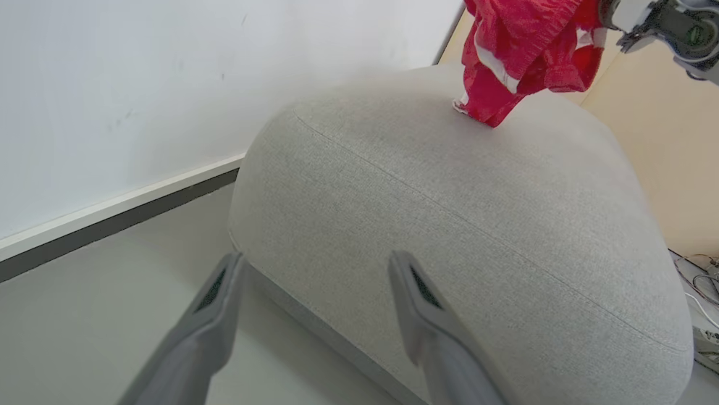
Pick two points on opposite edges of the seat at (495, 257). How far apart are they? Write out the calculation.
True size ≈ 51.2 cm
Endpoints: (298, 101), (676, 401)
Apparent size = √((676 − 298)² + (401 − 101)²) = 483 px
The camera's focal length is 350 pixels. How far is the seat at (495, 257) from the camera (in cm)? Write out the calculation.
Depth = focal length × true size / apparent size = 350 × 51.2 / 483 = 37.1 cm
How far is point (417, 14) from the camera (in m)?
1.114
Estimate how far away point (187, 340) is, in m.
0.075
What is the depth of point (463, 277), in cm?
35.8
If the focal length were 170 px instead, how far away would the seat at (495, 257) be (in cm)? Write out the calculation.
Depth = focal length × true size / apparent size = 170 × 51.2 / 483 = 18.0 cm
